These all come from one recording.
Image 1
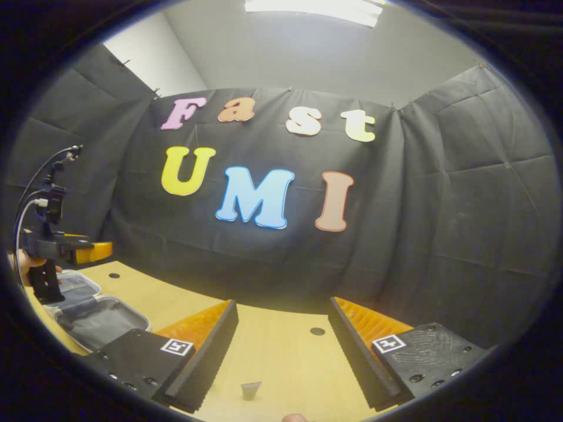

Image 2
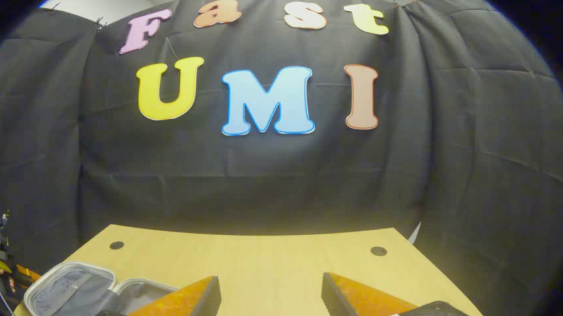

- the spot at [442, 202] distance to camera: 648 millimetres
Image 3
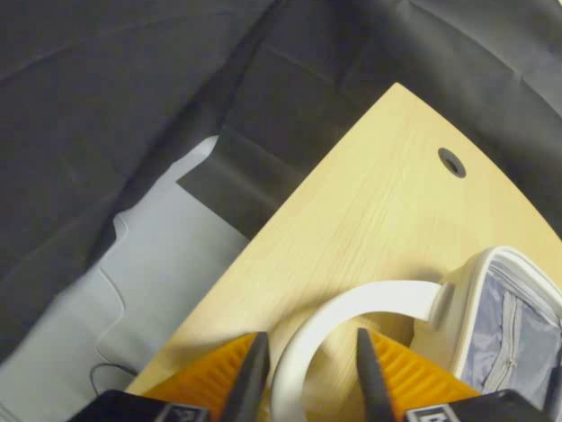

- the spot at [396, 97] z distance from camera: 442 millimetres
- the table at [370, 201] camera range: 277 millimetres
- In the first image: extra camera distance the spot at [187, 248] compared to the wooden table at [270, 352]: 437 millimetres
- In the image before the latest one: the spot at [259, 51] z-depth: 755 millimetres
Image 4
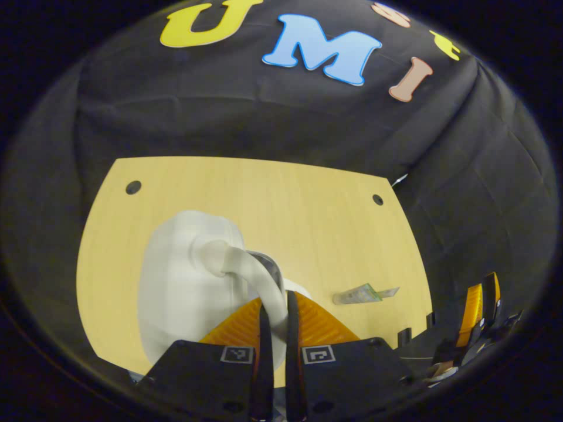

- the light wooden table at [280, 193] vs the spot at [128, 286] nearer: The spot at [128, 286]
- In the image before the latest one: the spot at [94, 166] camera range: 582 millimetres
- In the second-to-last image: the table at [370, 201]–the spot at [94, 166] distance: 631 millimetres
